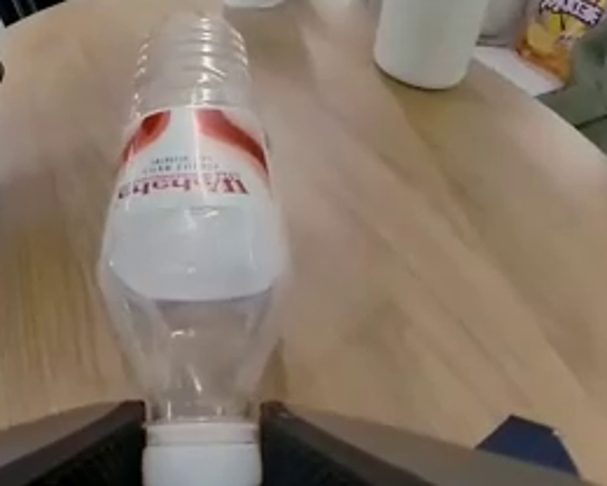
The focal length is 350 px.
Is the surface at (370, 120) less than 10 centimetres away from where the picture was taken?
No.
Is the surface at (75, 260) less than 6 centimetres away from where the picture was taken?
No.
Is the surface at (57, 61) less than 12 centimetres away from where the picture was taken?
No.
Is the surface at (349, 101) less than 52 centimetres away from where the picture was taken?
Yes.
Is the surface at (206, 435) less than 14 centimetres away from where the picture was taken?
Yes.
